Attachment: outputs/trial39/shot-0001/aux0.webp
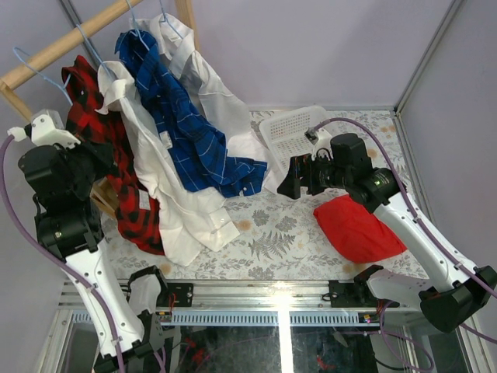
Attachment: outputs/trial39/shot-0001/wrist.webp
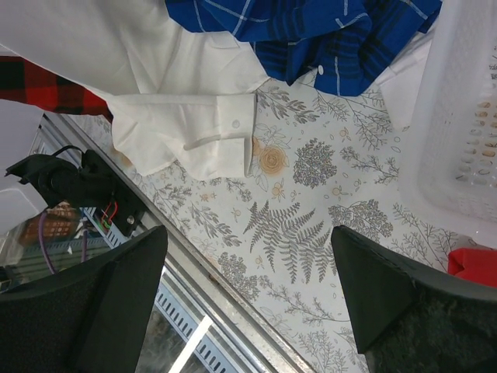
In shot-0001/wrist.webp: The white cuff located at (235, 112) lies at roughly 43.9 cm from the camera.
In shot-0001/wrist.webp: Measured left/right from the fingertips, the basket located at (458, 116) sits 21.4 cm to the right.
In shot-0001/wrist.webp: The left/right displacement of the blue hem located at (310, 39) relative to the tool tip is 6.9 cm to the right.
